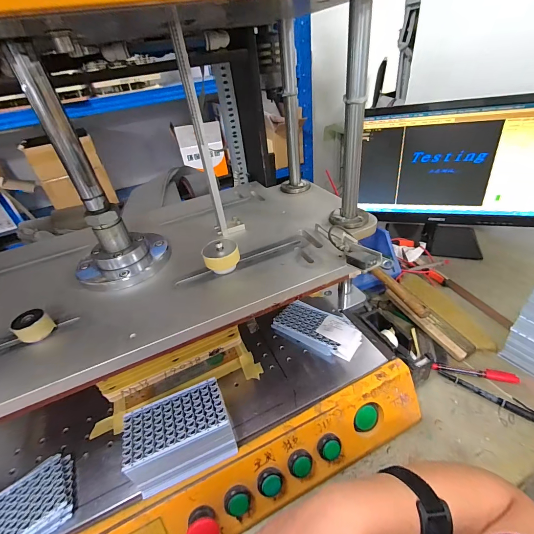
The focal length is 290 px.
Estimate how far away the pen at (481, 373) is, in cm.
47.5
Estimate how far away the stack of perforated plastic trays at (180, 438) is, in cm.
34.8
